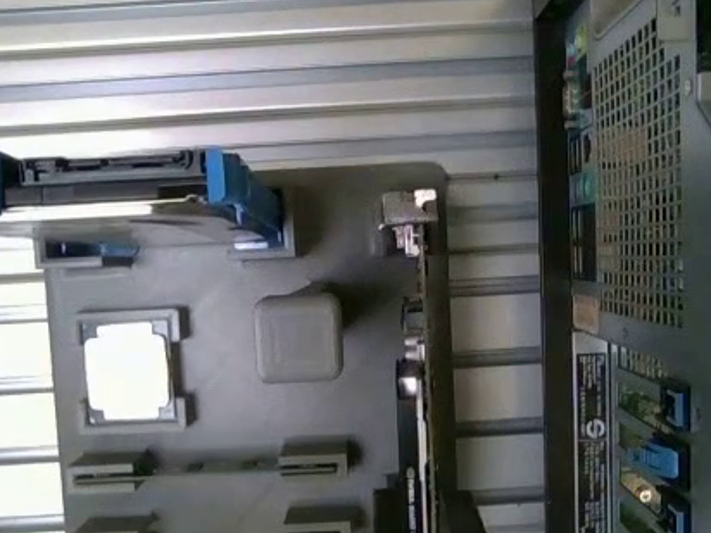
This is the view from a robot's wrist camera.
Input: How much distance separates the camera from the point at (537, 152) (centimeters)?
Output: Maybe 35.4 centimeters.
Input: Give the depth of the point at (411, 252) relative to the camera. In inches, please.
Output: Around 11.4 inches.
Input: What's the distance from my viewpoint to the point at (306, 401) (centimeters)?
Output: 36.5 centimeters or so.
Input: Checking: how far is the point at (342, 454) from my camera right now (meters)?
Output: About 0.343 meters from the camera.
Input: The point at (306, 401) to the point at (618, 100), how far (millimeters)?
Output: Roughly 213 millimeters.
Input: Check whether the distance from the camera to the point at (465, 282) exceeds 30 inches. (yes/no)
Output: No
